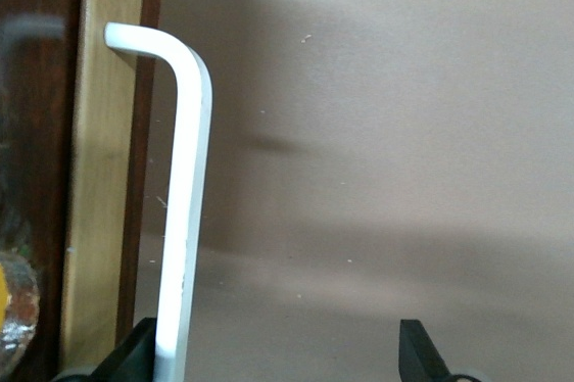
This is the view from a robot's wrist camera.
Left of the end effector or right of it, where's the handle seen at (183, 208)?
Left!
